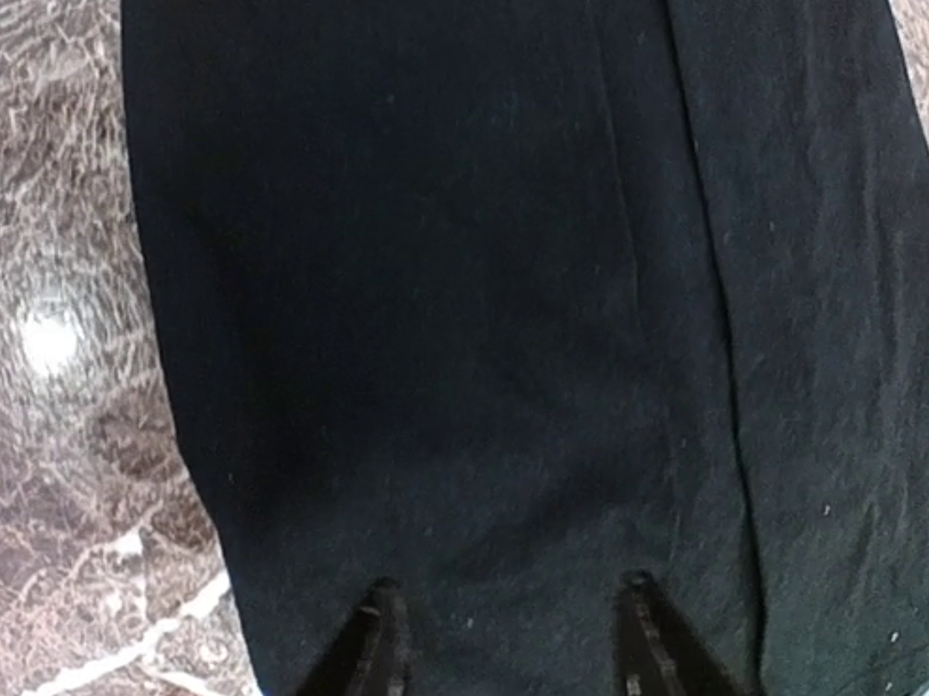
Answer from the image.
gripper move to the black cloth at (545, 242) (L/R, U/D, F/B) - 10 mm to the right / 23 mm up / 95 mm forward
